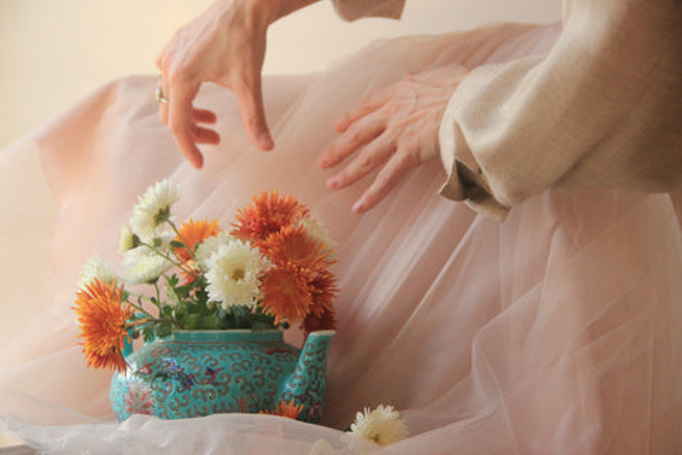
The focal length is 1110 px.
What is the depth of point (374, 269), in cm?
99.2
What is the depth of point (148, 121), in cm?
119.8
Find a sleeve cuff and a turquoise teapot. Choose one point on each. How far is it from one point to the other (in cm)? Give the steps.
Sleeve cuff: pixel (465, 172), depth ≈ 72.5 cm
Turquoise teapot: pixel (223, 376), depth ≈ 87.8 cm
Offset across the image ≈ 23.1 cm
Depth offset = 87.8 - 72.5 = 15.3 cm
Distance = sqrt(offset across the image^2 + depth offset^2) = sqrt(23.1^2 + 15.3^2) = 27.7 cm
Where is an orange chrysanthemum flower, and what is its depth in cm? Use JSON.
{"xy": [103, 324], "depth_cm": 88.7}
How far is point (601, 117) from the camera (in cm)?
62.0
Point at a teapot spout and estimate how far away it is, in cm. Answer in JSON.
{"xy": [310, 376], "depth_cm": 88.9}
